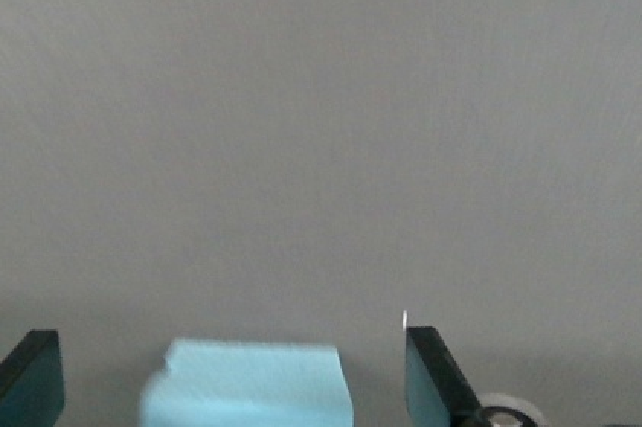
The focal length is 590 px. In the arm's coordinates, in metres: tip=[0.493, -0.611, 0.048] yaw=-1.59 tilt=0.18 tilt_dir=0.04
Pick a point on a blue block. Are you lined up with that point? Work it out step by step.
Blue block: pixel (246, 420)
Going straight down, the gripper lands at: (247, 328)
Gap right in the picture: about 0.000 m
Gap up in the picture: about -0.023 m
Picture right, in the arm's axes = (cos(yaw), sin(yaw)) = (cos(-1.59), sin(-1.59)) = (-0.019, -1.000)
Picture up, in the arm's axes = (-sin(yaw), cos(yaw)) = (1.000, -0.019)
Move = gap right * picture right + gap up * picture up = 0.000 * (-0.019, -1.000) + (-0.023) * (1.000, -0.019) = (-0.023, 0.000) m
Target = tip + move = (0.493, -0.611) + (-0.023, 0.000) = (0.470, -0.611) m
Distance to move = sqrt((-0.023)^2 + 0.000^2) = 0.023 m
Lined up (within 0.02 m)? 0.023 >= 0.02, so no
